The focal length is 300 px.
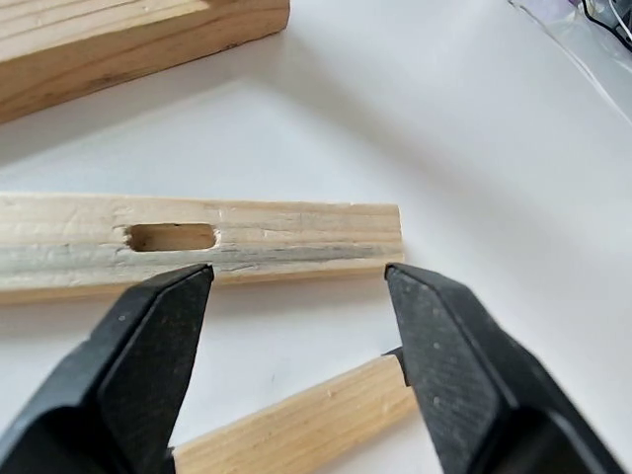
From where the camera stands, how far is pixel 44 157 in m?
0.123

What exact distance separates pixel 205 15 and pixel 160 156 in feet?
0.266

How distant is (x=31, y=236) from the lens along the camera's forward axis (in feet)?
0.322

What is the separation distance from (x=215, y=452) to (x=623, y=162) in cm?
50.6

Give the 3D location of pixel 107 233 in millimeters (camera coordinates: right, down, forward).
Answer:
(-71, -7, 106)

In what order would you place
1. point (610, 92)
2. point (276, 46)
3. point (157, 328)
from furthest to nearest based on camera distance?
1. point (610, 92)
2. point (276, 46)
3. point (157, 328)

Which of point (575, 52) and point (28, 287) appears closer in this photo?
point (28, 287)

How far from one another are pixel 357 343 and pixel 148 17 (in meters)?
0.185

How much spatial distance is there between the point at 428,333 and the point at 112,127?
15.6cm

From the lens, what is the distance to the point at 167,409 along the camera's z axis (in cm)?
7.1

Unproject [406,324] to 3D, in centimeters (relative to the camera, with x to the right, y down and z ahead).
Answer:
(2.8, 2.0, 8.5)

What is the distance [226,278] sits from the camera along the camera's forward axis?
4.70 inches

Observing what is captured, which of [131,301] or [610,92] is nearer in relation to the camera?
[131,301]

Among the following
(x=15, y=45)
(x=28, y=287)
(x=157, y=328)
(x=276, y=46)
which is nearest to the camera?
(x=157, y=328)

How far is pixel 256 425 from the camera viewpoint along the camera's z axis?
0.113 metres

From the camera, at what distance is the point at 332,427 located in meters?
0.123

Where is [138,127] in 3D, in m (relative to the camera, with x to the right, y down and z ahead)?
(-0.080, -0.060, 0.142)

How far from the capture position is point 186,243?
118 mm

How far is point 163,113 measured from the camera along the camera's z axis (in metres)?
0.149

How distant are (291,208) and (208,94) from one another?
0.084m

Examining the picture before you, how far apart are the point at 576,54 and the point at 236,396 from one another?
2.076 ft

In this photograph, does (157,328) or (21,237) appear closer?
(157,328)

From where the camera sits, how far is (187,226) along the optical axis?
0.388 feet
